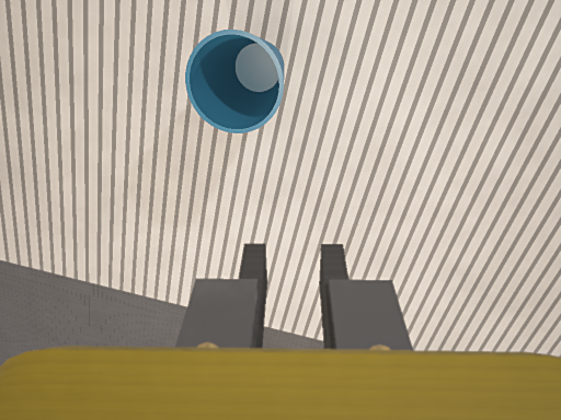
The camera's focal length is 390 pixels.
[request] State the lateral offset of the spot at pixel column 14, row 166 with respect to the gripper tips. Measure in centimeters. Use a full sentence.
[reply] The lateral shift required before the jaws line up with the spot at pixel column 14, row 166 is 30.5 cm left.
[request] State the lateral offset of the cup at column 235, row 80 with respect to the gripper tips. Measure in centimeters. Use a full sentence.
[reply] The lateral shift required before the jaws line up with the cup at column 235, row 80 is 5.3 cm left.
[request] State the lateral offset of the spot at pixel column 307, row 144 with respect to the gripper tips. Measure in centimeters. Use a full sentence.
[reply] The lateral shift required before the jaws line up with the spot at pixel column 307, row 144 is 1.5 cm right.
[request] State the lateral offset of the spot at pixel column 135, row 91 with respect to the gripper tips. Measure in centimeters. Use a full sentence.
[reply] The lateral shift required before the jaws line up with the spot at pixel column 135, row 91 is 15.3 cm left.
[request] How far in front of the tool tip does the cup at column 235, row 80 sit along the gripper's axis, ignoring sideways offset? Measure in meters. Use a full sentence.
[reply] The fingertips would draw even with the cup at column 235, row 80 after a forward move of 0.259 m.
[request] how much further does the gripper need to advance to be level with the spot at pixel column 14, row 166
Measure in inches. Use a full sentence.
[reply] Looking down the gripper's axis, the fingertips are behind the spot at pixel column 14, row 166 by 11.1 in.
